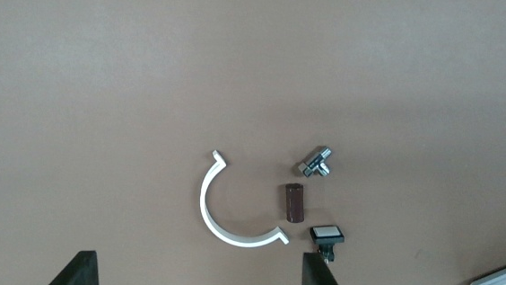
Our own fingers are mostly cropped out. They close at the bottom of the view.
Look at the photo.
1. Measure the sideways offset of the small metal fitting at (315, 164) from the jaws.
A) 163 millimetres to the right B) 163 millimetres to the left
A
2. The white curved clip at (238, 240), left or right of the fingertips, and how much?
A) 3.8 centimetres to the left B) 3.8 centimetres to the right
B
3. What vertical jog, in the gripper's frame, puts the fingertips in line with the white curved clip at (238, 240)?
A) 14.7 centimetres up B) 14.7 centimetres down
B
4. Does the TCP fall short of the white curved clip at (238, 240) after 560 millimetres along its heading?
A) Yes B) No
B
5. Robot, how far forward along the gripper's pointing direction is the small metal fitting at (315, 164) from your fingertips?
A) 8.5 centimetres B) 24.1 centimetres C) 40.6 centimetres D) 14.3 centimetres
C
